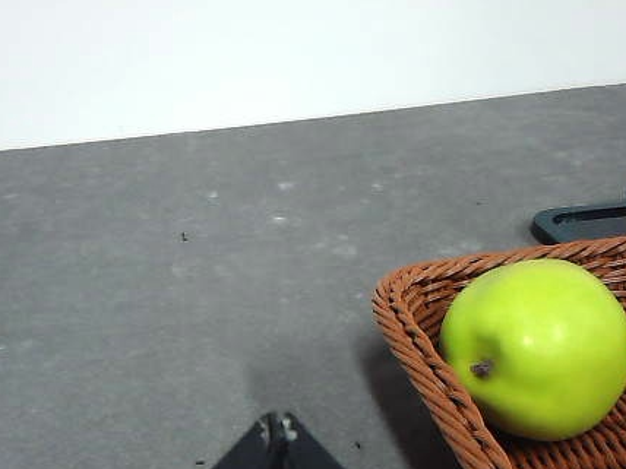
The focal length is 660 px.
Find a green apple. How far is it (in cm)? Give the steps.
Position in the image: (540, 347)
Endpoints: (484, 274), (601, 420)
Apparent size = √((601 - 484)² + (420 - 274)²) = 187 px
Physical size ≈ 7.2 cm
Distance = focal length × physical size / apparent size = 660 × 7.2 / 187 = 25.4 cm
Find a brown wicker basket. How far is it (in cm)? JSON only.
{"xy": [486, 434], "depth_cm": 21.7}
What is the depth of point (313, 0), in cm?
71.1
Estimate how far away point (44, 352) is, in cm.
39.1
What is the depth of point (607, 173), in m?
0.577
